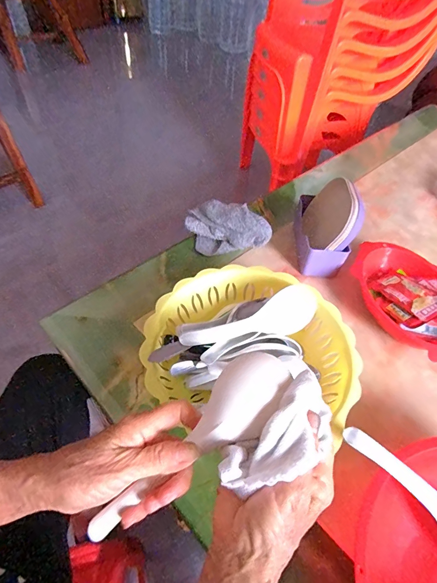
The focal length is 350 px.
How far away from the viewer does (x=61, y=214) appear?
1.457 meters

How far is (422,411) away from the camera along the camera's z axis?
1.472 feet

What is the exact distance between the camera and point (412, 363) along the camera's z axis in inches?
19.00

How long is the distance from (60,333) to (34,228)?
112.7 centimetres

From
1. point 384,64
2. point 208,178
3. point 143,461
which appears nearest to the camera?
point 143,461

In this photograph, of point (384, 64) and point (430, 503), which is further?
point (384, 64)

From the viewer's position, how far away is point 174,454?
25.9cm

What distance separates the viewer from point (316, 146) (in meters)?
1.242

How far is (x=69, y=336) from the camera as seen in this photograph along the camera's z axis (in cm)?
47.9

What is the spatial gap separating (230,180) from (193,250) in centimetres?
120.9

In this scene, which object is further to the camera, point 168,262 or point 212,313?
point 168,262

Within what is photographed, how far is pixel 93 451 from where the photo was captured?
0.250m

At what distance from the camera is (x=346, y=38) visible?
975 mm

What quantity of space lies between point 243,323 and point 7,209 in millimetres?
1332

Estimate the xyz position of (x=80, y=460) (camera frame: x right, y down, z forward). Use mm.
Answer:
(-98, 120, 246)

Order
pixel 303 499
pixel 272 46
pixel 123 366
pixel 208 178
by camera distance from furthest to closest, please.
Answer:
pixel 208 178 > pixel 272 46 > pixel 123 366 > pixel 303 499

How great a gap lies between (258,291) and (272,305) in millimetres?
67

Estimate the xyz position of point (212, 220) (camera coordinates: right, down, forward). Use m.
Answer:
(-0.011, -0.122, 0.593)

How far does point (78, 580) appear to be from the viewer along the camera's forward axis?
0.490 metres

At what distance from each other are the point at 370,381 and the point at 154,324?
0.301 m

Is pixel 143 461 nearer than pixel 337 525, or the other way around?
pixel 143 461

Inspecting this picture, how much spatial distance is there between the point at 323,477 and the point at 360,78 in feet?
4.002

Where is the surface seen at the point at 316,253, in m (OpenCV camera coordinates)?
(0.153, -0.058, 0.538)
